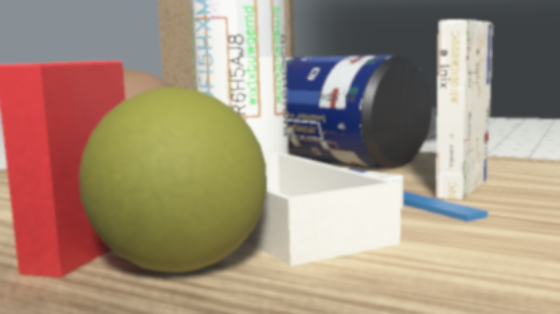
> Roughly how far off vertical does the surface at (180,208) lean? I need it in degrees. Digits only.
5
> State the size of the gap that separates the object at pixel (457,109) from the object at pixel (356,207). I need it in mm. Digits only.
67
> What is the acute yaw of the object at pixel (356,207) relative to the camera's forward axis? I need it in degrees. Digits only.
28
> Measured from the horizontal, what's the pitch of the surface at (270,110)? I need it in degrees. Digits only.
90
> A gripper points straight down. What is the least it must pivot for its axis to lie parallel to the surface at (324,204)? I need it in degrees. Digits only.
0
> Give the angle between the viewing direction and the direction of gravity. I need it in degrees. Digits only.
81
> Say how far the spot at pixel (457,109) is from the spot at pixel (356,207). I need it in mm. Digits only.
109
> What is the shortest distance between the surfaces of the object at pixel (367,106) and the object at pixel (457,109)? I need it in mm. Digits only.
49
